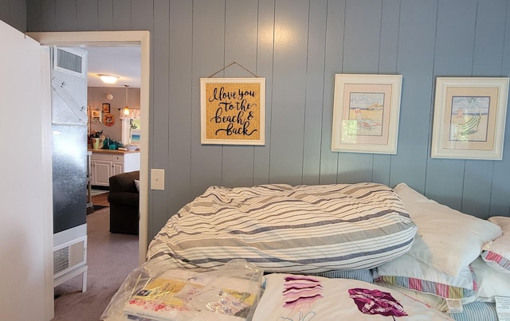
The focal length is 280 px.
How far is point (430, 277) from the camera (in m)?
1.011
